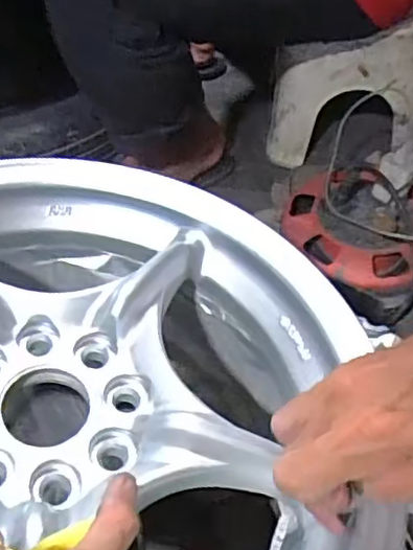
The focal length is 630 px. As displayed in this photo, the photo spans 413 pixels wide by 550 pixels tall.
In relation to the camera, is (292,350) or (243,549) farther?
(243,549)

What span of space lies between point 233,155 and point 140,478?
689mm

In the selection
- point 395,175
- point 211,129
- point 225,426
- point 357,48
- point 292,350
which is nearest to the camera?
point 225,426

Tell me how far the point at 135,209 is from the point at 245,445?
0.215 meters

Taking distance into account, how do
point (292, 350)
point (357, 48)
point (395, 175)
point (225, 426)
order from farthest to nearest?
point (357, 48)
point (395, 175)
point (292, 350)
point (225, 426)

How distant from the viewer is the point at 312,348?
442 mm

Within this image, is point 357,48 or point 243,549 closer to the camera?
point 243,549

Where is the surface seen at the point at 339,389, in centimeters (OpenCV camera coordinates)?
(6.2, 5.4, 30.5)

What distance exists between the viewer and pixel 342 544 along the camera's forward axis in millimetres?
345

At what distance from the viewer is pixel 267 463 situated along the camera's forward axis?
1.190 ft

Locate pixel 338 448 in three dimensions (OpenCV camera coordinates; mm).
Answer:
(59, 77, 293)

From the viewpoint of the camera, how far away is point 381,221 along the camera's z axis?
77.4 centimetres

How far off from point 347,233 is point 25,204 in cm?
43.2

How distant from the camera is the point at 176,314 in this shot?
52.9 centimetres

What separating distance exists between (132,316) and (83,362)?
0.146 feet

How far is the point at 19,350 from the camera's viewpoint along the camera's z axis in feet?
1.323

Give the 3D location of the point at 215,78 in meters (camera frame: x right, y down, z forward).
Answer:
(0.016, -0.346, 1.107)

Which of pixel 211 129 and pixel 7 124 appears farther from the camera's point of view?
pixel 211 129

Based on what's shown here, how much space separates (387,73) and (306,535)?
0.690 meters

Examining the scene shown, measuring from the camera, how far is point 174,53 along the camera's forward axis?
69.6 centimetres

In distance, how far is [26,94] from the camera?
0.958 meters

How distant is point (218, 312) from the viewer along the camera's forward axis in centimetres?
50.8

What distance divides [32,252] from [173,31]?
12.66 inches
